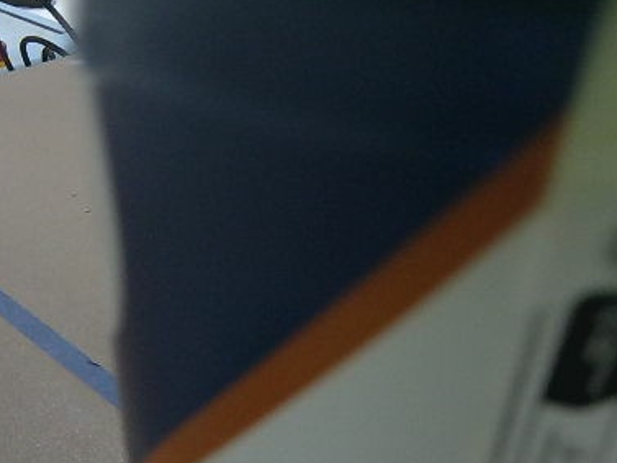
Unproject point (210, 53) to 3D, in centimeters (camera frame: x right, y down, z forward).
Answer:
(-1.8, -3.4, 14.3)

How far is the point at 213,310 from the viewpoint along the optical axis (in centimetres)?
14.1

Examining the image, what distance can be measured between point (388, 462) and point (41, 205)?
330 mm

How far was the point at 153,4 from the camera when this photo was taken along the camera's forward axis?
0.153 metres

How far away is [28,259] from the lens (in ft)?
1.215

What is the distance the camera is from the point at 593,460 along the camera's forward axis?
14.5cm

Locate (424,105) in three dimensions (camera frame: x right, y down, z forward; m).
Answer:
(0.019, -0.021, 0.124)

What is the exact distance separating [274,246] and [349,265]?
1.4 cm

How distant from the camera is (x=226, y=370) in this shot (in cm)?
13.8

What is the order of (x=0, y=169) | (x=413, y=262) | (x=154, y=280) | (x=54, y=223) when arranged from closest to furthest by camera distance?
(x=413, y=262), (x=154, y=280), (x=54, y=223), (x=0, y=169)

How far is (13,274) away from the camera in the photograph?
14.17 inches

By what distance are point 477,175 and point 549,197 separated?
12 mm

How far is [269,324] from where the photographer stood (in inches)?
5.22

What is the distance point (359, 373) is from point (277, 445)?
2.1cm

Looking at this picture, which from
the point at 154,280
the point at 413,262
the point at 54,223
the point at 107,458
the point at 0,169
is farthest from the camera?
the point at 0,169

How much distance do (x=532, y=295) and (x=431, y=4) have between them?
51 millimetres

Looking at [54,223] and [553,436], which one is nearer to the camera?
[553,436]

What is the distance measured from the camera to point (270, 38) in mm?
135

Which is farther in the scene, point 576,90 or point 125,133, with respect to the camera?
point 125,133

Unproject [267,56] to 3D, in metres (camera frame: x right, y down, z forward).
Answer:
(-0.007, -0.031, 0.135)

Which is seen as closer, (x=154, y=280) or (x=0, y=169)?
(x=154, y=280)

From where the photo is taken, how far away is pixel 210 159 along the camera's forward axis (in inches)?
5.55

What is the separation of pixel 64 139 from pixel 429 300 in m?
0.404
